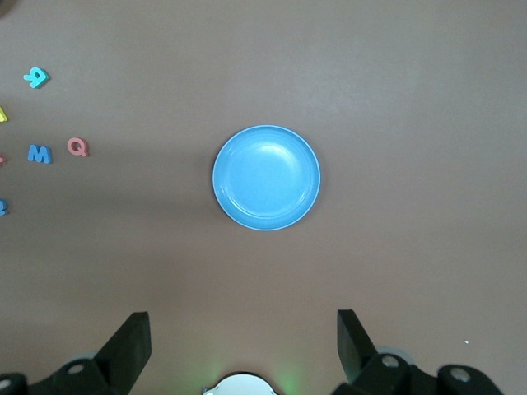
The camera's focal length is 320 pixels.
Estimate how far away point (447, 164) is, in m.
0.603
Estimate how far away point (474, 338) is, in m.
0.696
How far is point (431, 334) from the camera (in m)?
0.694
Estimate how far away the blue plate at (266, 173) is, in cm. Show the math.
Real size ≈ 19.7 cm
Edges: (212, 177), (319, 177)
Apparent size = 319 − 212 = 107 px
Depth = focal length × real size / apparent size = 320 × 19.7 / 107 = 58.9 cm
